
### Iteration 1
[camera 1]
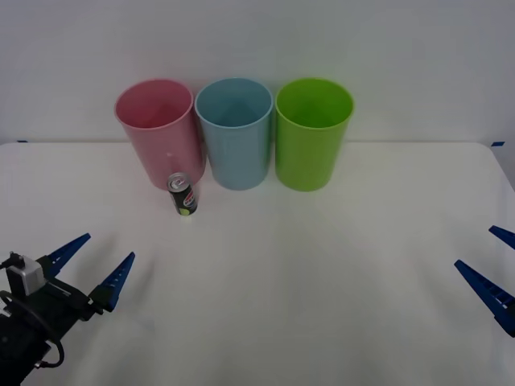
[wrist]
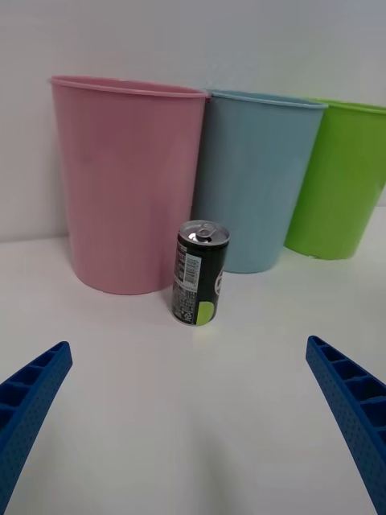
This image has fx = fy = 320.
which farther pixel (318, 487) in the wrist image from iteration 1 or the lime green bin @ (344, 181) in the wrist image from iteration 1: The lime green bin @ (344, 181) in the wrist image from iteration 1
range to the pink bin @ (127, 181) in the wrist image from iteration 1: 311 mm

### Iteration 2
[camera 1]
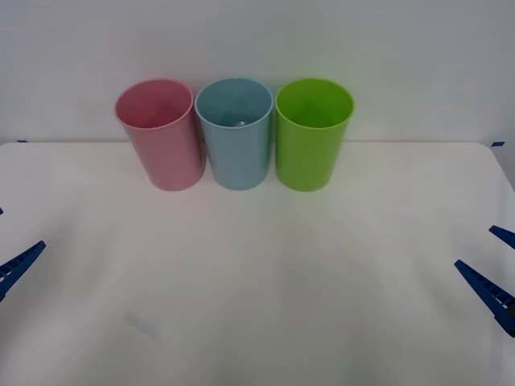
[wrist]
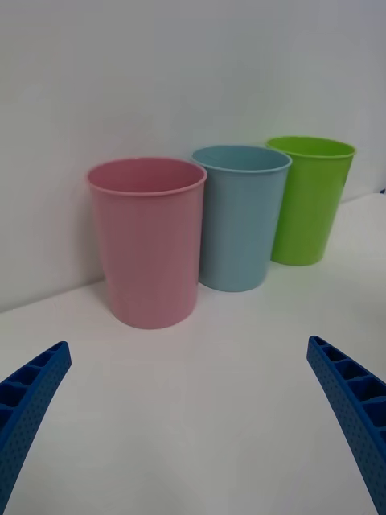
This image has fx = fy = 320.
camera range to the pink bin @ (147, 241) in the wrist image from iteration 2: 406 mm
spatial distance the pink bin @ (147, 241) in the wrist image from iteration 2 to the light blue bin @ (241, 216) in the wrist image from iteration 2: 163 mm
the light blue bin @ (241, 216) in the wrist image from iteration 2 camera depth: 488 mm
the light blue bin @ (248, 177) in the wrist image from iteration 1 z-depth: 379 mm
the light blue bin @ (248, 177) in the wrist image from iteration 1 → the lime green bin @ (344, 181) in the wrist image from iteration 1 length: 165 mm
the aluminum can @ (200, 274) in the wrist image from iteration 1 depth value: 312 mm
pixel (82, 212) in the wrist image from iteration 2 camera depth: 515 mm
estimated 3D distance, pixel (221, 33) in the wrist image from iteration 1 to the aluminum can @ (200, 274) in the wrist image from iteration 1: 343 mm
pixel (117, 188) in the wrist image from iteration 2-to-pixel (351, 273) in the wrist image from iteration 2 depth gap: 133 mm
